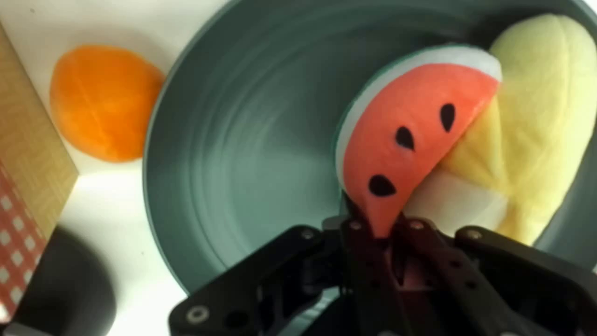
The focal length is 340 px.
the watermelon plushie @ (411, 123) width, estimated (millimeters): 44
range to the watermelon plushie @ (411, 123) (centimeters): 14
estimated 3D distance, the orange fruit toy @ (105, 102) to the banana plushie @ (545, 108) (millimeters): 193
